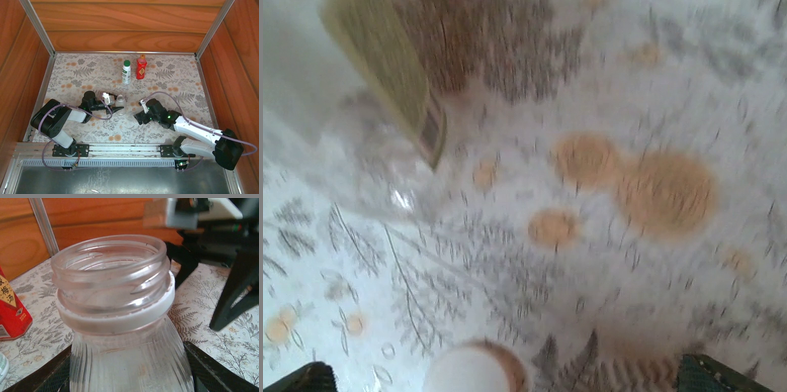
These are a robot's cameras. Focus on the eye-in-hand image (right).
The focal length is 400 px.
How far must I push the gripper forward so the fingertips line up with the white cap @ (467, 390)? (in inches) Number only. 2
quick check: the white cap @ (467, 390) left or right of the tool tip left
